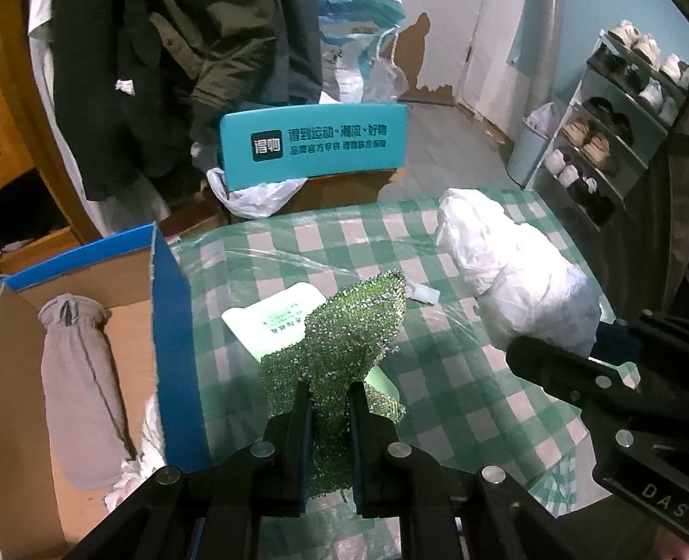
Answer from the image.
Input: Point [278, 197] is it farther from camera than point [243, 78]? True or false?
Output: true
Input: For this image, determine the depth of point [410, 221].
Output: 42.2 cm
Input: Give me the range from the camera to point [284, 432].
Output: 8.6 cm
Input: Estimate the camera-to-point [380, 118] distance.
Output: 52.0 cm
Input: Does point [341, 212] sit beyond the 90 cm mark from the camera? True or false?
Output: false
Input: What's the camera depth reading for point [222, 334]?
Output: 29.2 cm
